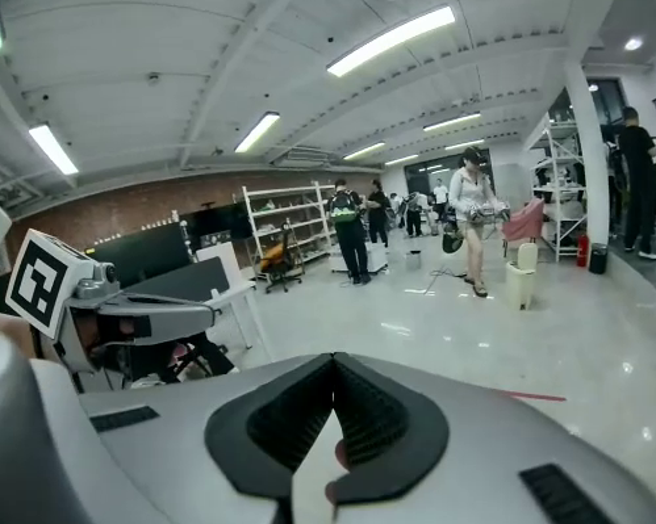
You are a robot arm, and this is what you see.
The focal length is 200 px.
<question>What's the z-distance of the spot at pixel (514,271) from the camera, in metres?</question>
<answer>1.35 meters.</answer>
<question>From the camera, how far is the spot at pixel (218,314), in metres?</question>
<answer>2.82 meters.</answer>
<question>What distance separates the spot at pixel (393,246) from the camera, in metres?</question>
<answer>4.84 meters.</answer>
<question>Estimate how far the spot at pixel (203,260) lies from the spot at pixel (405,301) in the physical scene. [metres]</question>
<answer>2.02 meters.</answer>
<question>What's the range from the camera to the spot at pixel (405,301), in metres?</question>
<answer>2.17 meters.</answer>
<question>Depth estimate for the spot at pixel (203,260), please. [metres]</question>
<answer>1.19 meters.</answer>
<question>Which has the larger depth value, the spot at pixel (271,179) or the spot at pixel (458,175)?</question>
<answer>The spot at pixel (271,179).</answer>
